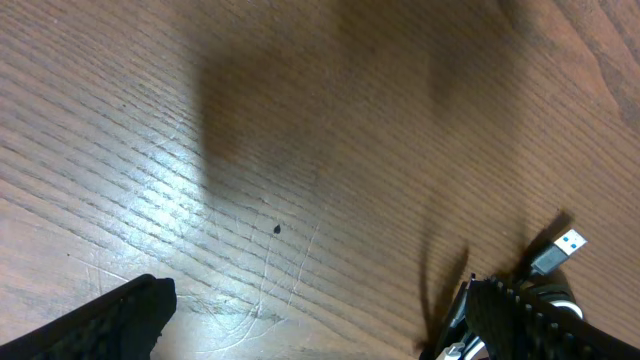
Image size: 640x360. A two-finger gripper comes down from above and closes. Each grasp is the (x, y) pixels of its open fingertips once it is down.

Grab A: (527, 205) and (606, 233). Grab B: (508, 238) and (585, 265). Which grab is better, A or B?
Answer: B

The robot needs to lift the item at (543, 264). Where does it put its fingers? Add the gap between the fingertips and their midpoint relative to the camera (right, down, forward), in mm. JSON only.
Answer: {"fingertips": [[528, 235], [560, 271]], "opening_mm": 39, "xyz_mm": [129, 43, 187]}

